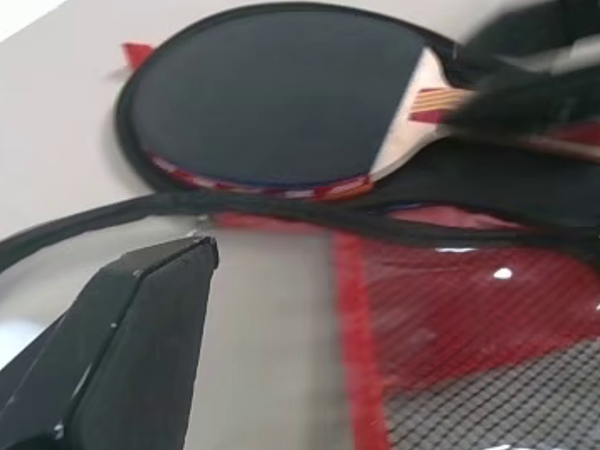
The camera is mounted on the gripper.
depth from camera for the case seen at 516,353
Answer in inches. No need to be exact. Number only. 9
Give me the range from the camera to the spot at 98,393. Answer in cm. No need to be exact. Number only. 7
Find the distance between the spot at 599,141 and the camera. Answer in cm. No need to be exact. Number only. 28
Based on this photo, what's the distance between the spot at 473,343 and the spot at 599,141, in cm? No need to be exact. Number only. 11
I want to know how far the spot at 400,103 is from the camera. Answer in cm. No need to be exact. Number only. 33
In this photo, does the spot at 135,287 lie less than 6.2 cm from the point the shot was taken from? no
